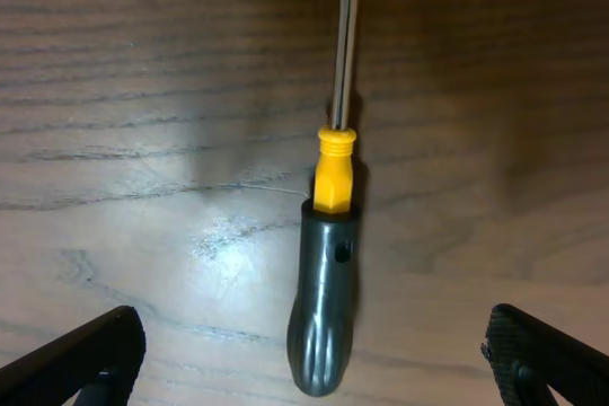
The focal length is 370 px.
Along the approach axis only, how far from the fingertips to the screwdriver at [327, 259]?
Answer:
2.0 cm
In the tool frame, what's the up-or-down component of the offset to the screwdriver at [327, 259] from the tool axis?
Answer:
Up 1.0 cm
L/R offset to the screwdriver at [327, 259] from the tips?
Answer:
Right 0.6 cm
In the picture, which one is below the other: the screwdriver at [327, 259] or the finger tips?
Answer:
The finger tips
